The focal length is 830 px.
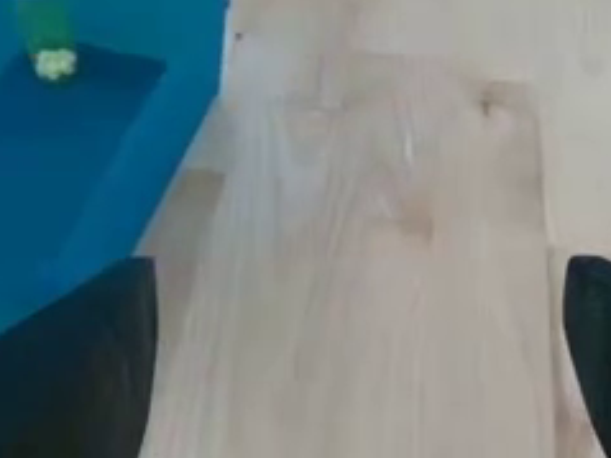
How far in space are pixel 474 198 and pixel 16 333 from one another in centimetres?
29.5

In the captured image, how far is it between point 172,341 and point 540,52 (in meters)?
0.238

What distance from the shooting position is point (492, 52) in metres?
0.417

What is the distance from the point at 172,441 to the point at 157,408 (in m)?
0.014

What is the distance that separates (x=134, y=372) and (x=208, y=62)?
0.280m

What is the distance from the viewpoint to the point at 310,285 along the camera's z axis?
33.3 cm

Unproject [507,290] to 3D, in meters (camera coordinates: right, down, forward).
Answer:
(0.080, 0.024, 0.332)

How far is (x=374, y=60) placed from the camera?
0.413m

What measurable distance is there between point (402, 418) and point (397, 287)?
5.4cm

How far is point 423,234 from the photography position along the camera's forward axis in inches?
13.71

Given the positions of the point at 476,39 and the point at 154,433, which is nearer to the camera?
the point at 154,433

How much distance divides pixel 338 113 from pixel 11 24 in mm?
169

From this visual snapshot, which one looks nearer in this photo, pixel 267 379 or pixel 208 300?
pixel 267 379

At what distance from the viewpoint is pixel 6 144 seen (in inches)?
14.83

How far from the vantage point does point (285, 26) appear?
42.8 cm

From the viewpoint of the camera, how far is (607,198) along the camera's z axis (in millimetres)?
360

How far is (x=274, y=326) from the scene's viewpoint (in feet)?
1.056

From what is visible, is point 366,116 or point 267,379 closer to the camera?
point 267,379

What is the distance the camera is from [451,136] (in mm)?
382

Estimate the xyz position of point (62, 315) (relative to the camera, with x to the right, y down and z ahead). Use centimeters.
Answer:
(-2.6, 0.9, 8.8)

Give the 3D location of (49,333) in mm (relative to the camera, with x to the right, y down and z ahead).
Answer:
(-25, 10, 83)

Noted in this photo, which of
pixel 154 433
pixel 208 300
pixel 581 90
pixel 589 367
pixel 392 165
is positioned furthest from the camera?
pixel 581 90

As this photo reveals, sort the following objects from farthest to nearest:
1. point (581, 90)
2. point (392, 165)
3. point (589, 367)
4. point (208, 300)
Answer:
point (581, 90), point (392, 165), point (208, 300), point (589, 367)
